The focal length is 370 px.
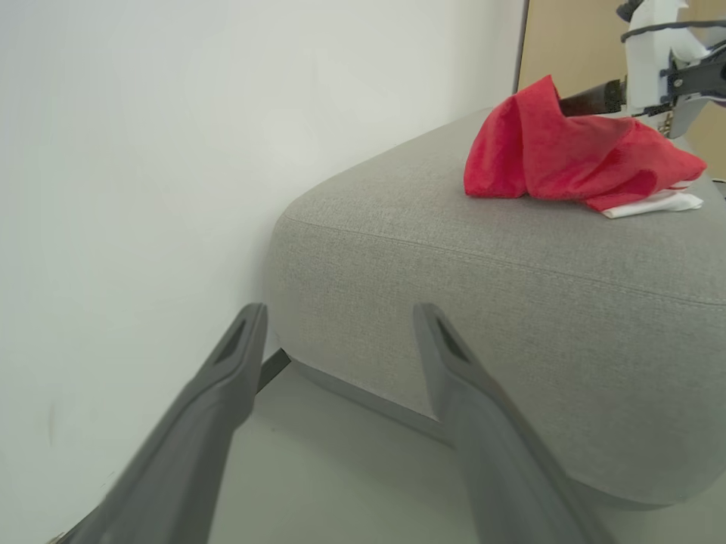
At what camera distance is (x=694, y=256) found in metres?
0.297

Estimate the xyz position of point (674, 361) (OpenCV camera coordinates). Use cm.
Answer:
(23.6, 6.8, 28.1)

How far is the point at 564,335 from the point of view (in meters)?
0.312

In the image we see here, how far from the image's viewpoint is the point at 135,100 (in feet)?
1.114

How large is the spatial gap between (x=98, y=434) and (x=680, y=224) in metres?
0.622

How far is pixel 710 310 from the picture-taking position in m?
0.274

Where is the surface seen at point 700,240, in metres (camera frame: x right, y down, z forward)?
(0.284, -0.026, 0.309)

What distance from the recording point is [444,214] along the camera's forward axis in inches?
15.00

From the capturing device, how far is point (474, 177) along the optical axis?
36.8cm

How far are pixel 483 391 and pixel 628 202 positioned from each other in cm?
35.2

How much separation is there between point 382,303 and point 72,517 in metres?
0.424

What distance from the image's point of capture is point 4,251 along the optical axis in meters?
0.284

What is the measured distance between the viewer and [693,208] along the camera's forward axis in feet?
1.136

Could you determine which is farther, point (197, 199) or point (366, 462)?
point (366, 462)

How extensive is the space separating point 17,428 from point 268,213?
366 mm

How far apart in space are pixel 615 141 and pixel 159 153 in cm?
43.3

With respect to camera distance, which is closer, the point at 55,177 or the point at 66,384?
the point at 55,177

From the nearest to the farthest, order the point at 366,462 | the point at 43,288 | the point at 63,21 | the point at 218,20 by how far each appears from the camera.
the point at 63,21 → the point at 43,288 → the point at 218,20 → the point at 366,462

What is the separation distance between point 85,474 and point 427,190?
50.1cm

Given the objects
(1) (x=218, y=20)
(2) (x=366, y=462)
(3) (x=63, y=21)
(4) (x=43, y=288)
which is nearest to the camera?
(3) (x=63, y=21)

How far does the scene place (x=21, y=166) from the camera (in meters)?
0.279

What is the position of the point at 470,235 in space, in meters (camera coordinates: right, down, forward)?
(0.102, -0.035, 0.357)

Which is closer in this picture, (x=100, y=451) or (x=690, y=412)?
(x=690, y=412)
